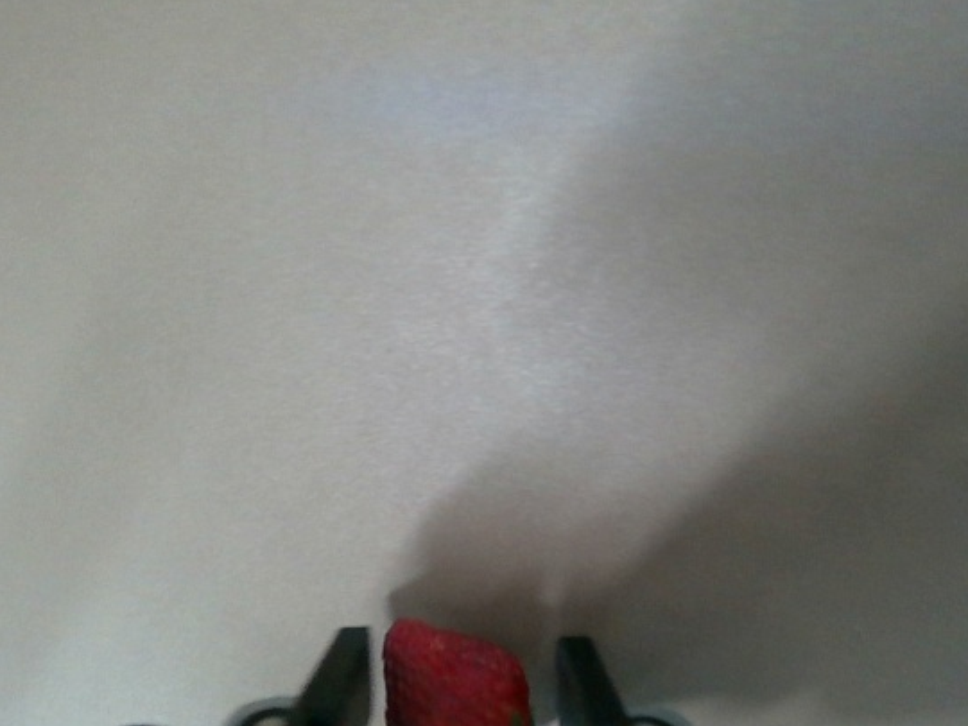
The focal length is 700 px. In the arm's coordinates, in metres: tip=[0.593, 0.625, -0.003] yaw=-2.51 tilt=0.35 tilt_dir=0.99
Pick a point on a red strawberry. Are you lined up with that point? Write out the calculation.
Red strawberry: pixel (459, 717)
Where the gripper would land: (471, 667)
Offset right in the image ≈ 0.008 m
Offset up in the image ≈ 0.008 m (measured in the arm's xy plane; from this camera angle, the point appears below the landing spot)
Image right, in the arm's axes = (cos(yaw), sin(yaw)) = (cos(-2.51), sin(-2.51)) = (-0.807, -0.590)
Image up, in the arm's axes = (-sin(yaw), cos(yaw)) = (0.590, -0.807)
Move = offset right · image right + offset up · image up = 0.008 · (-0.807, -0.590) + 0.008 · (0.590, -0.807) = (-0.002, -0.011) m
Target = tip + move = (0.593, 0.625) + (-0.002, -0.011) = (0.591, 0.614) m
Distance to move = √((-0.002)² + (-0.011)²) = 0.011 m
Lined up (within 0.02 m)? 0.011 < 0.02, so yes
